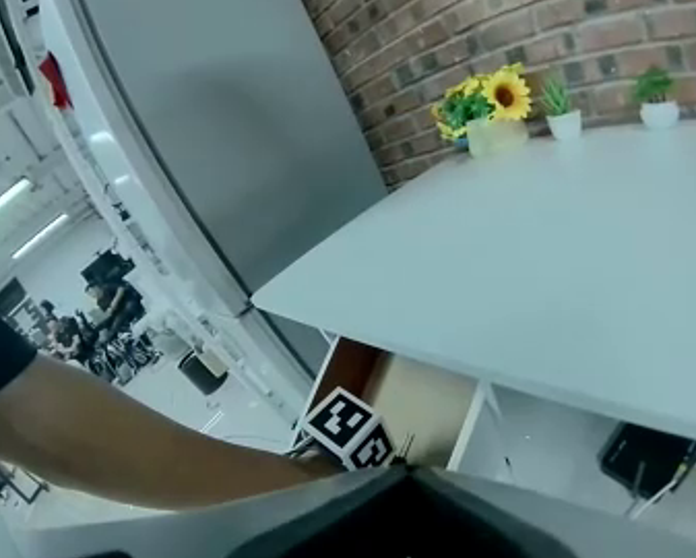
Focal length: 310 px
what is distance between the drawer seen at (416, 393) and the spot at (331, 426)
(Unit: cm)
=> ~20.0 centimeters
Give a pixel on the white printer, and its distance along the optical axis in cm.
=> Not visible
Between the spot at (593, 366) and the spot at (599, 158), which is further from where the shot was taken?
=> The spot at (599, 158)
Are the camera and the spot at (385, 180) separated by more than 200 centimeters?
=> No
